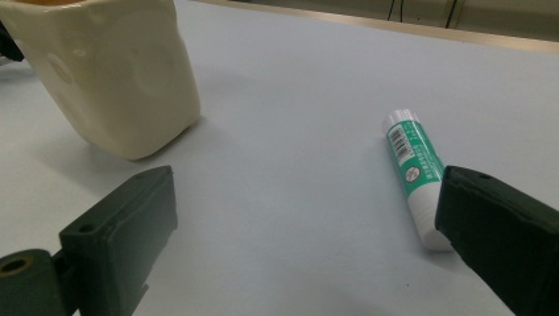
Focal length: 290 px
depth at the surface at column 347, row 30 ... 381 millimeters
3D dist the surface at column 347, row 30 to the surface at column 313, row 233 ... 314 millimeters
the surface at column 269, row 29–the surface at column 344, row 26 distance ... 105 millimeters
the surface at column 45, row 207 distance from lens ... 186 millimeters
spatial distance the surface at column 45, row 207 to the surface at column 475, row 23 ... 1511 millimeters
lens-to-surface at column 310, row 275 distance ... 143 millimeters
depth reading for the surface at column 313, row 233 ... 160 millimeters
the surface at column 344, row 26 depth value ... 393 millimeters
